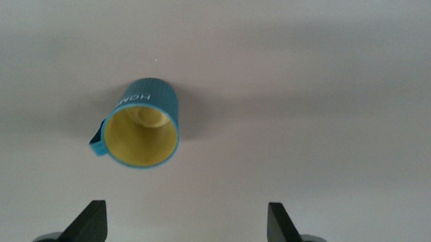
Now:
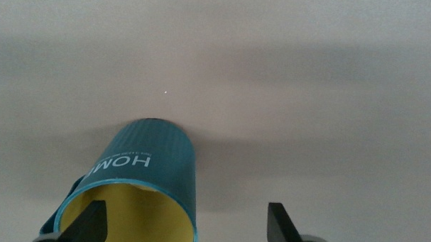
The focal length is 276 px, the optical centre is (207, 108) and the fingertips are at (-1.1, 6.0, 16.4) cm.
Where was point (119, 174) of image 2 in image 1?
[134, 102]
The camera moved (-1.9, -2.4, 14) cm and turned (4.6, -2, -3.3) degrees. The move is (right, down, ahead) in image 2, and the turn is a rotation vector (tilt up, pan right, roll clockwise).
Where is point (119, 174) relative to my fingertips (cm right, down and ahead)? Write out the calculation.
Same point in image 1: (134, 102)
Lens distortion: small
With the camera's turn undone = (134, 102) rotated by (-4.6, 2, 3.3) degrees = (144, 120)
Disparity in y = 120 - 174 = -54 px
Pixels from centre = 120 - 108 = 12 px
Depth = (focal length * move down - pixels from centre * move ahead) / disparity = (276 * (-2.4) - 12 * 14) / (-54) = (-662.4 - 168) / (-54) = -830.4 / (-54) = 15.4 cm
Right of the camera = (x - centre x) * depth / focal length = (119 - 207) * 15.4 / 276 = -4.9 cm
Down from the camera = (y - centre y) * depth / focal length = (174 - 108) * 15.4 / 276 = 3.7 cm
From the fingertips = (right, down, depth) - fingertips = (-4.9, 3.7, 15.4) - (-1.1, 6.0, 16.4) = (-3.8, -2.3, -1.0) cm
Is that point where the fingertips would close? no
